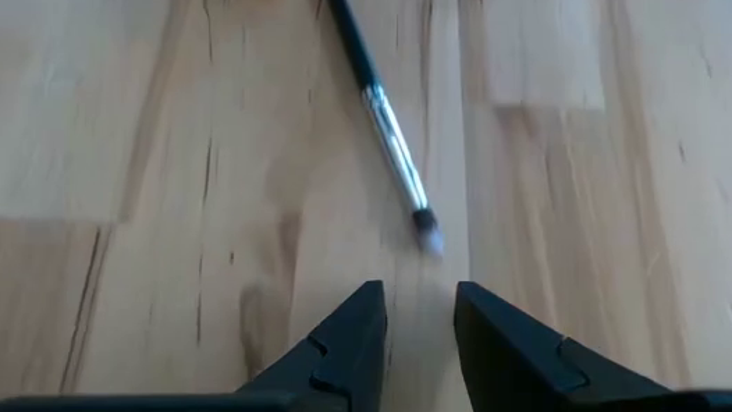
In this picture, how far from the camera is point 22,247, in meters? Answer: 0.111 m.
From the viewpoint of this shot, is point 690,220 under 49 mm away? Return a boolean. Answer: False
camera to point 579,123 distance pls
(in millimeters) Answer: 128 mm.
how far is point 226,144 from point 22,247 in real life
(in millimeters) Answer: 54 mm.
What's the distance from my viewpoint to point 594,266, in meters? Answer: 0.110 m.
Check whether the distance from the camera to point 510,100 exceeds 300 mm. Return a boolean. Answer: False
